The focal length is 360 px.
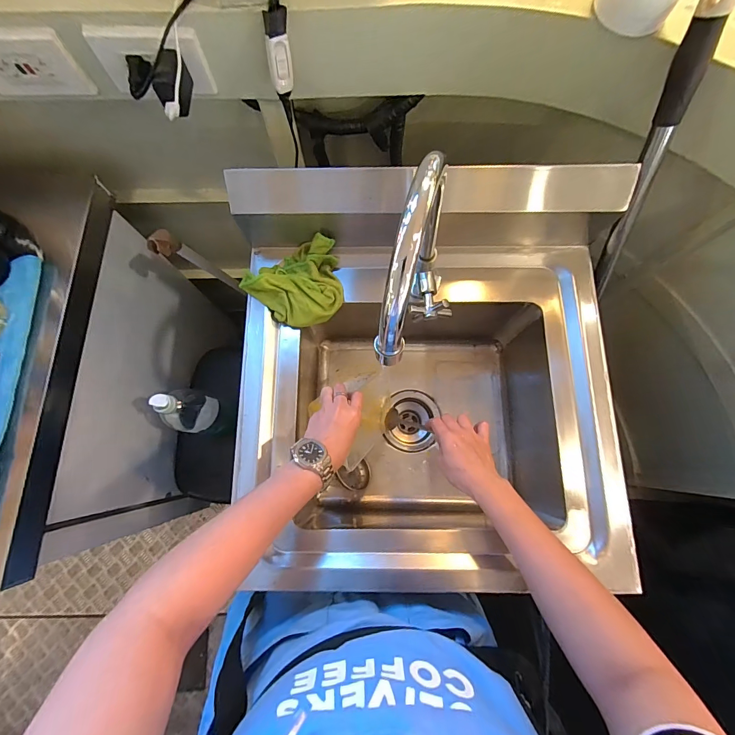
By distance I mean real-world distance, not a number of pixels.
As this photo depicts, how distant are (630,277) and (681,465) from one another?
41.0cm

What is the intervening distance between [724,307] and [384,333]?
66.6 cm

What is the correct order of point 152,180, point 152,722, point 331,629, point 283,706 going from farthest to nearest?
1. point 152,180
2. point 331,629
3. point 283,706
4. point 152,722

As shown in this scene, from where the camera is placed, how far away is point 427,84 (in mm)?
461

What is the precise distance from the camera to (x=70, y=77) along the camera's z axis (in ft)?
1.431

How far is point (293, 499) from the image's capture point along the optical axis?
0.383m

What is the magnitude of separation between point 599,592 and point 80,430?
72.1 cm

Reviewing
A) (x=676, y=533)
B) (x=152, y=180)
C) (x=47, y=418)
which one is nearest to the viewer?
(x=47, y=418)

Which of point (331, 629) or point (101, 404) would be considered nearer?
point (331, 629)

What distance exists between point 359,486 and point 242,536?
33.1cm

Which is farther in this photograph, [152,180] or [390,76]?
[152,180]

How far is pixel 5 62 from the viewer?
1.366ft

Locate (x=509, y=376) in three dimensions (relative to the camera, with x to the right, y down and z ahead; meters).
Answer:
(0.263, 0.016, 0.671)

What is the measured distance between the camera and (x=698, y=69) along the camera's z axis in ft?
1.170

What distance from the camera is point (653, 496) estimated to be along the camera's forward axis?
794 millimetres

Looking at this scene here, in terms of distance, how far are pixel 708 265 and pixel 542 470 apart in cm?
42.1

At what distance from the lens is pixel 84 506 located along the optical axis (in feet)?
1.949

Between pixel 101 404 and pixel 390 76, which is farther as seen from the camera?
pixel 101 404

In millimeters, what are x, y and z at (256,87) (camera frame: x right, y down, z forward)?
(-142, -357, 463)

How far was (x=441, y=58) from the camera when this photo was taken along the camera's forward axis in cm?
43.7

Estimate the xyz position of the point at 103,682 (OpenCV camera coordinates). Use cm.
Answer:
(-15.7, 18.7, 21.5)

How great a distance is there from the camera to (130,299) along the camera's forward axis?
67.9cm

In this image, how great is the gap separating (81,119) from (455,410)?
0.833m
